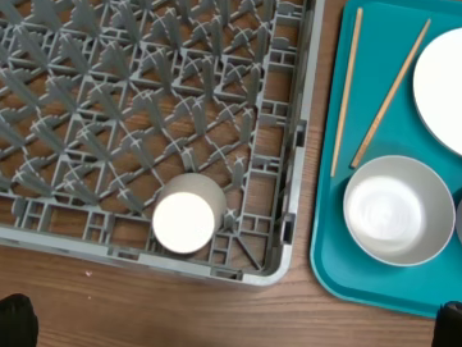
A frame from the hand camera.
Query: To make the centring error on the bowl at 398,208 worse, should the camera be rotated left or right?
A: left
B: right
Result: A: left
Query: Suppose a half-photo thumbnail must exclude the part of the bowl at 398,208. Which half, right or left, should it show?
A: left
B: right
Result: A: left
